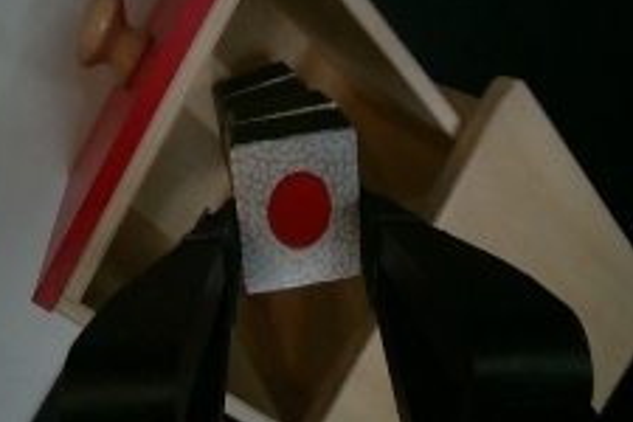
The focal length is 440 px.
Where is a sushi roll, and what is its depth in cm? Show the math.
Location: (291, 195)
Edges: (233, 185), (355, 166)
Span in the image = √((355 − 233)² + (185 − 166)²) = 123 px
Physical span ≈ 3.4 cm
Distance = focal length × physical span ÷ span in the image = 440 × 3.4 ÷ 123 = 12.2 cm
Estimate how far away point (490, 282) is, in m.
0.084
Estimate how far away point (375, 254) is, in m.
0.119
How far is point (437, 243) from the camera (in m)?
0.102
